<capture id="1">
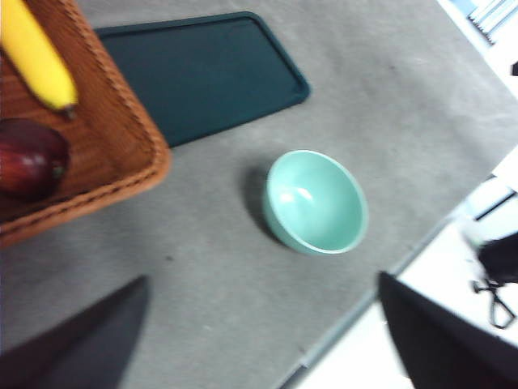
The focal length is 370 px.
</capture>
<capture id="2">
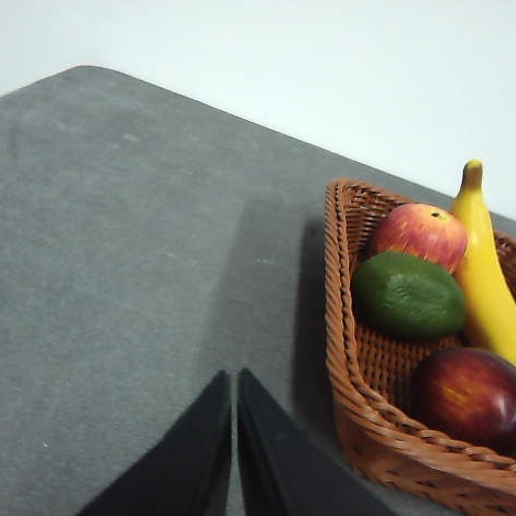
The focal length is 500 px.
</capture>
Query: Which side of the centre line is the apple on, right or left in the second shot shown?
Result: right
